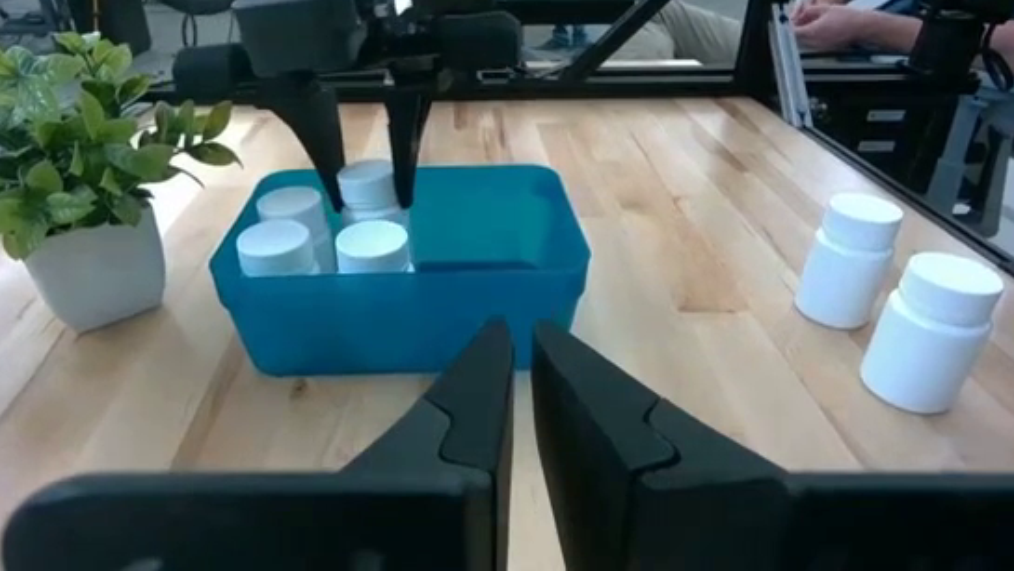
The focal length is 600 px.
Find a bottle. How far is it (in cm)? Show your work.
Position in the image: (847, 265)
Edge pixels: (826, 326), (872, 198)
Apparent size = √((872 - 826)² + (326 - 198)²) = 136 px
Actual size ≈ 7.8 cm
Depth = focal length · actual size / apparent size = 600 · 7.8 / 136 = 34.4 cm
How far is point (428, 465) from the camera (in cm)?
5.8
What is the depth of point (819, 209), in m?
0.498
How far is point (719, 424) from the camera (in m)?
0.287
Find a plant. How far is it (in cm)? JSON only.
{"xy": [75, 160], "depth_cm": 29.4}
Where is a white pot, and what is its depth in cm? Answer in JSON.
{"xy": [95, 266], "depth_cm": 33.2}
